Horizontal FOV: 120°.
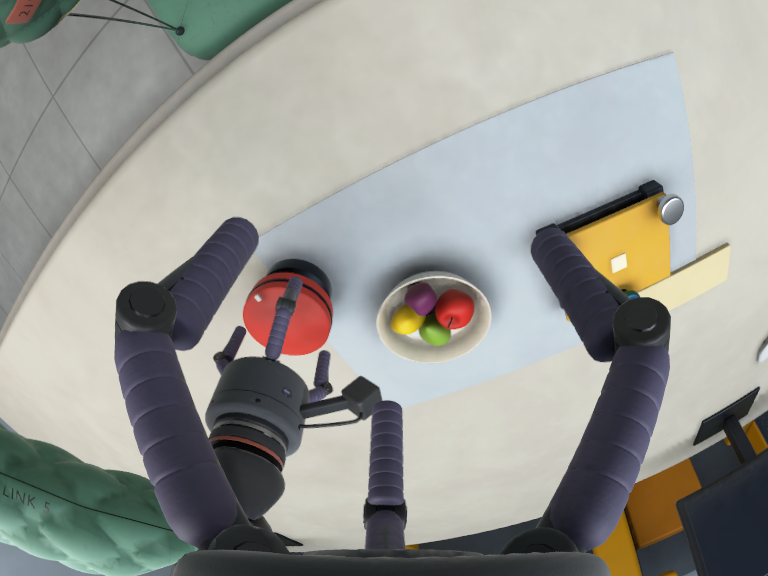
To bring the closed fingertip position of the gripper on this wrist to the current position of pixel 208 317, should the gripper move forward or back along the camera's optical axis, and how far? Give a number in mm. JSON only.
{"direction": "back", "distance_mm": 50}

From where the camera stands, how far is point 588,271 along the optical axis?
86 millimetres

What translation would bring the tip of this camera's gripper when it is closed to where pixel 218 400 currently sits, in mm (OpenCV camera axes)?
(-130, 79, 124)

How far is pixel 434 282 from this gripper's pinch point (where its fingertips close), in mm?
356

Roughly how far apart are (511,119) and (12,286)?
2798 millimetres

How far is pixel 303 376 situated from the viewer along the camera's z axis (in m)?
0.608

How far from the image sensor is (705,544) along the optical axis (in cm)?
53.5

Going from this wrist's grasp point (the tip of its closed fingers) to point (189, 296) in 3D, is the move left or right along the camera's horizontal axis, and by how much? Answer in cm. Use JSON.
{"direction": "left", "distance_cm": 4.7}

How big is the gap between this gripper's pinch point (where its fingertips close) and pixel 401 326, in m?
0.351

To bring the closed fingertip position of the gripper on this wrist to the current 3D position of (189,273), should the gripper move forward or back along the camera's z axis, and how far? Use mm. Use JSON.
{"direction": "back", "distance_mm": 49}

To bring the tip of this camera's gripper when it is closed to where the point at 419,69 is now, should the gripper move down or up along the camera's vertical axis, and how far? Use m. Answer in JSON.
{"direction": "up", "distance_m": 0.232}

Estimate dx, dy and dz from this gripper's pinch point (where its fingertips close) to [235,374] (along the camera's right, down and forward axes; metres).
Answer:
(-0.122, 0.062, 0.144)

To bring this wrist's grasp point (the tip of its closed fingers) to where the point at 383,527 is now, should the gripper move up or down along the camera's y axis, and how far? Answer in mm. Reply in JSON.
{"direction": "down", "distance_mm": 75}

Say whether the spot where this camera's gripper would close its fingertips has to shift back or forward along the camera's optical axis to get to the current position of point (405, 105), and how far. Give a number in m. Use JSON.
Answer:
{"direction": "forward", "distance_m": 0.226}

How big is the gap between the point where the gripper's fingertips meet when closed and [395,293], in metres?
0.350

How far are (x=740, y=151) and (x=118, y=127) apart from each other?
173.8cm

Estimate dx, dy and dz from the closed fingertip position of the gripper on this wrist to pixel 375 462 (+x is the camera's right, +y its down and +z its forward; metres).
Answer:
(-0.006, 0.062, 0.005)

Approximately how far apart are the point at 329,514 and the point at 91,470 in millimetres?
1084

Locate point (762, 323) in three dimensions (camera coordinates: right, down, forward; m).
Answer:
(0.889, 0.083, 0.533)

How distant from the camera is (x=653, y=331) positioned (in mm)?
62
